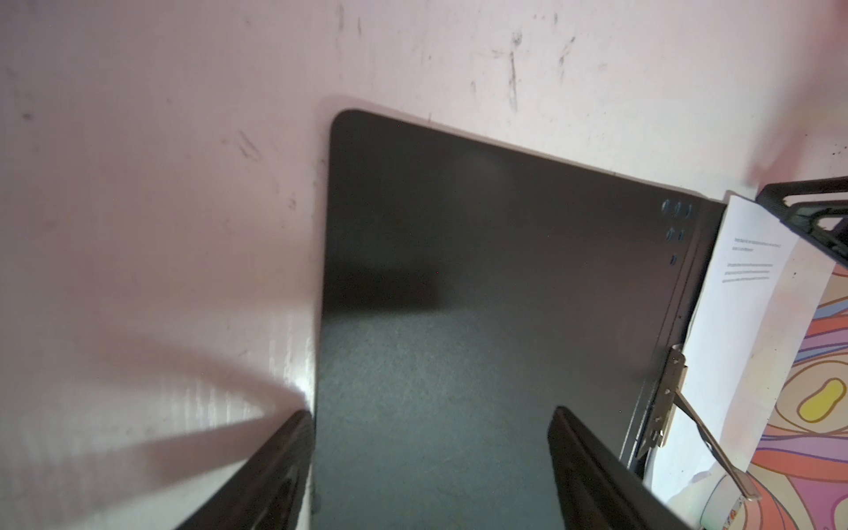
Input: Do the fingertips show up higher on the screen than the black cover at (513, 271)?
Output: no
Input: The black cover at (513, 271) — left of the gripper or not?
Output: no
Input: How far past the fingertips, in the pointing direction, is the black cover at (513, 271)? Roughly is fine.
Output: 2 inches
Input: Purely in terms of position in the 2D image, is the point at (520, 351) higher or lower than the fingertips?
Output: higher
